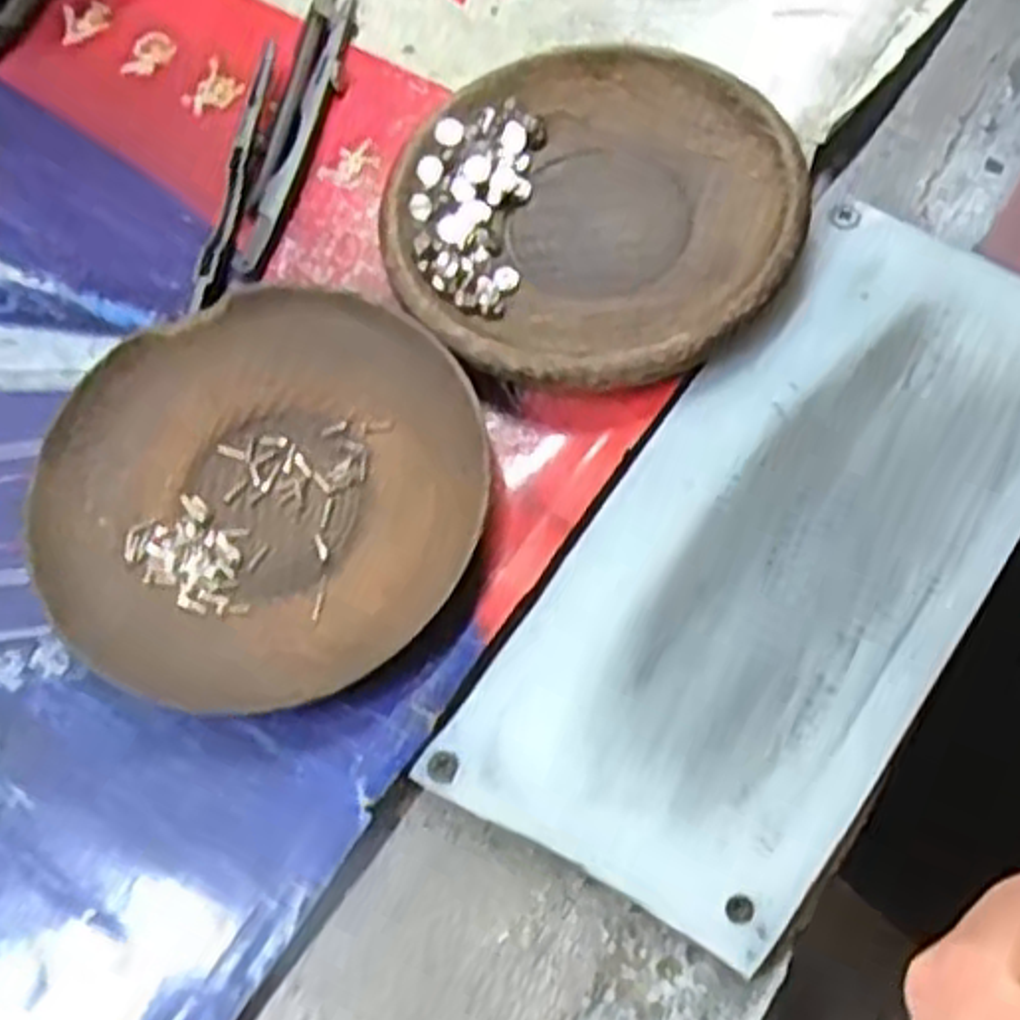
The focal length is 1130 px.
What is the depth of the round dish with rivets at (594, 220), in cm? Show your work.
Edges: (379, 220), (809, 220)
True span ≈ 12.0 cm
Span in the image = 809 − 379 = 430 px
Depth = focal length × true span / span in the image = 1130 × 12.0 / 430 = 31.5 cm
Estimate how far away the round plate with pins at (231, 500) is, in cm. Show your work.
Edges: (26, 500), (492, 500)
True span ≈ 12.0 cm
Span in the image = 492 − 26 = 466 px
Depth = focal length × true span / span in the image = 1130 × 12.0 / 466 = 29.1 cm
